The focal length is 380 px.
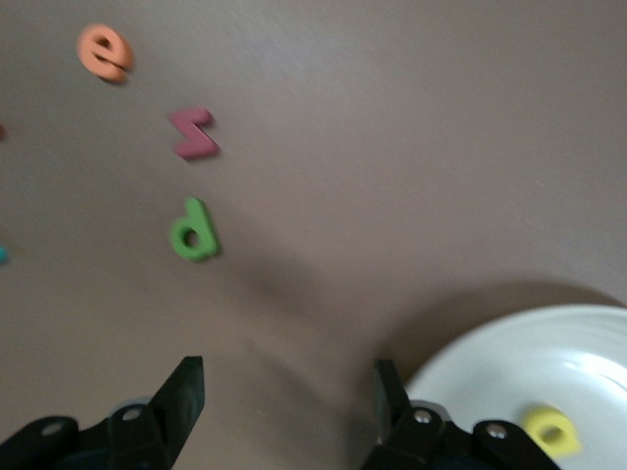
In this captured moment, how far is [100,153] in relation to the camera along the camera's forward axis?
22.0 centimetres

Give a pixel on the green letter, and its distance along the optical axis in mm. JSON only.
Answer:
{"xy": [194, 230], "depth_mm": 213}

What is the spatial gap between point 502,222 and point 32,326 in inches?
11.40

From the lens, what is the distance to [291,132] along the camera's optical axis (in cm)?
20.8

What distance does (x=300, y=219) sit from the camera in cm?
21.3

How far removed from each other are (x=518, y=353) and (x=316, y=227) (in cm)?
12.7

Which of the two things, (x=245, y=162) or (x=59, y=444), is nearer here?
(x=59, y=444)

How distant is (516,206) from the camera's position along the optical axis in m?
0.20

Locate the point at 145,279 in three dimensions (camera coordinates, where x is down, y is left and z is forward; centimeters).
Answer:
(2.6, 10.3, 22.7)

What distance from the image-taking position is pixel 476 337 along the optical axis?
0.18m

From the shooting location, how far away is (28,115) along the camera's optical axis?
0.728 feet

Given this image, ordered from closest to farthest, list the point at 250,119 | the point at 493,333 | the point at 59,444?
the point at 59,444, the point at 493,333, the point at 250,119

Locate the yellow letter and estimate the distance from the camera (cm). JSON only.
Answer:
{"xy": [551, 432], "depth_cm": 20.5}

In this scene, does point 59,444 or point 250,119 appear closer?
point 59,444

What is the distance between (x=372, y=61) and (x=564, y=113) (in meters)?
0.10

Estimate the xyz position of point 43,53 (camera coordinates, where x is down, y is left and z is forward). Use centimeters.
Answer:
(-10.6, 15.7, 21.7)

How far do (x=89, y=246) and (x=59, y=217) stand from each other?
25mm

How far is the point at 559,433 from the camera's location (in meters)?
0.20

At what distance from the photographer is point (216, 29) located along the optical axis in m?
0.21
